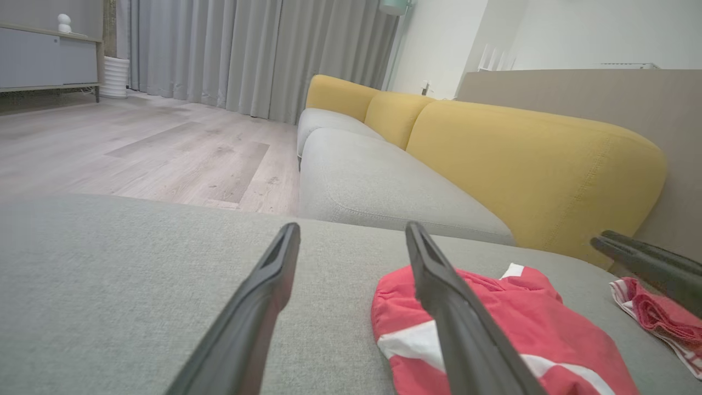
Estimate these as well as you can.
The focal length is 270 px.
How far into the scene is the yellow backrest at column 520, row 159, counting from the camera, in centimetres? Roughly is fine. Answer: approx. 82 centimetres
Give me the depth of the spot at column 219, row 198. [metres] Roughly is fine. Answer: approx. 1.19 metres
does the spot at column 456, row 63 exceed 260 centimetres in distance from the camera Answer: no
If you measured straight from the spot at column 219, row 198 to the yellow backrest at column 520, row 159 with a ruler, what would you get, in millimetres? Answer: approx. 1176 millimetres
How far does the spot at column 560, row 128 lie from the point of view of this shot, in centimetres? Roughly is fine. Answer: approx. 74 centimetres
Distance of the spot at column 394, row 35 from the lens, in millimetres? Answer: approx. 3274 millimetres
